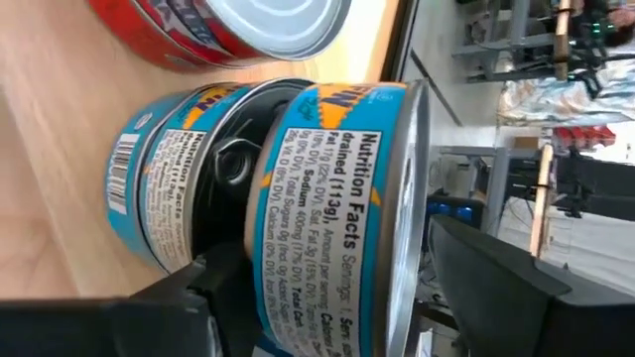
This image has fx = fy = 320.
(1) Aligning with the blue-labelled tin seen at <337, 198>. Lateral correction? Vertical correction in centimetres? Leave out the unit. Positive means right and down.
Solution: (-0.6, -2.7)
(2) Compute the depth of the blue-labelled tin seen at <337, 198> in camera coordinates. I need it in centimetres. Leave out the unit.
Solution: 7.0
